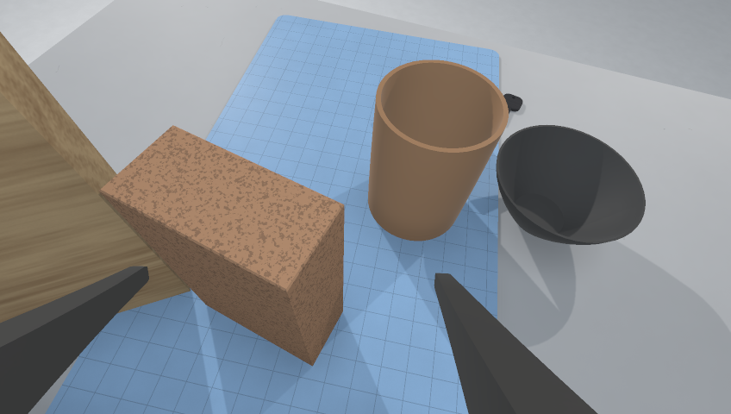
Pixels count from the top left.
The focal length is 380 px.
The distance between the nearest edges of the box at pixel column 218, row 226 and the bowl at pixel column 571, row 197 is 6.1 inches.
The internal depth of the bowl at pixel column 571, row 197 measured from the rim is 2.4 inches.
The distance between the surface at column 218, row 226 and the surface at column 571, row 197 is 13.5 inches.
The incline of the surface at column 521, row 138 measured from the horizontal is 68°.
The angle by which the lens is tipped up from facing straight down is 33°.
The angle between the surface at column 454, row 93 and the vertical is 0°.
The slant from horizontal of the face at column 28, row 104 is 90°.
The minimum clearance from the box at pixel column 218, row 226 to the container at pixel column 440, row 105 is 3.3 inches.
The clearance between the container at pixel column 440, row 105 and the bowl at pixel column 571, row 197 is 0.6 inches.
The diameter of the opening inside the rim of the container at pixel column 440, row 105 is 3.5 inches.
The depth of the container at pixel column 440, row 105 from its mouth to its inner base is 5.0 inches.
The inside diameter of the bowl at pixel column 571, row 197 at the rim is 4.8 inches.
